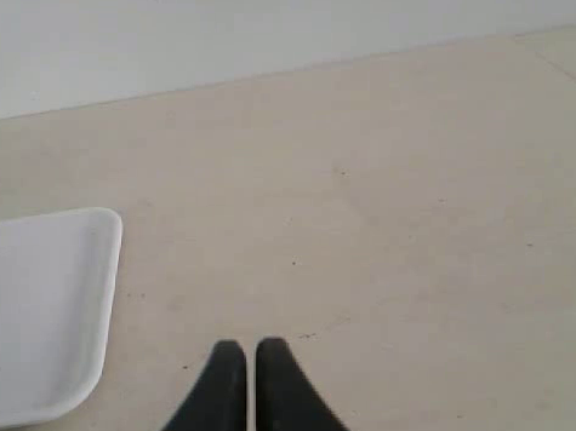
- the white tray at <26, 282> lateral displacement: Left by 15.5 centimeters
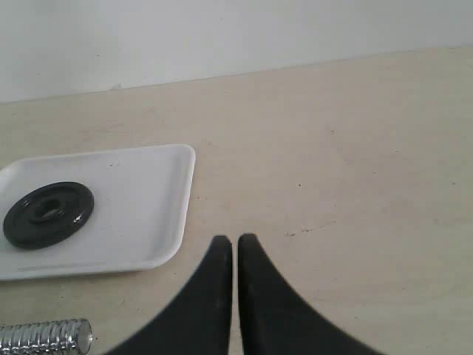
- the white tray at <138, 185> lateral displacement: Left by 11.2 centimeters
